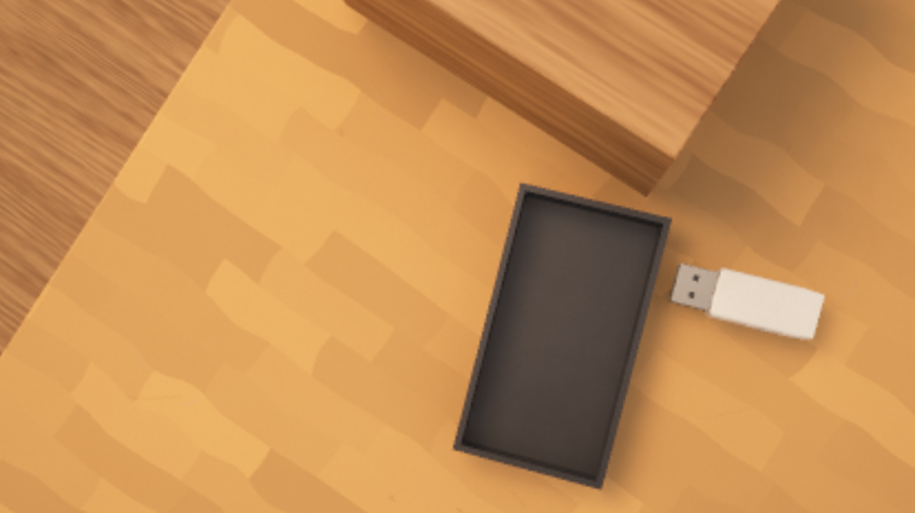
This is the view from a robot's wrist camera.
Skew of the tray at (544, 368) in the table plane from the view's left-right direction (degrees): 76
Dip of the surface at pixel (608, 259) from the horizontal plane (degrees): 0
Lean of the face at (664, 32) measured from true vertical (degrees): 90
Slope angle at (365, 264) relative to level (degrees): 0
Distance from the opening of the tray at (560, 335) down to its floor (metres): 0.010
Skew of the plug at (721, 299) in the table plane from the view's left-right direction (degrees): 15
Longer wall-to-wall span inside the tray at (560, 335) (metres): 0.080
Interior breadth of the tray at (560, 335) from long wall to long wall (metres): 0.043
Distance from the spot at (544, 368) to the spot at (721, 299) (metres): 0.058
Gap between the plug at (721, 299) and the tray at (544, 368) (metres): 0.006
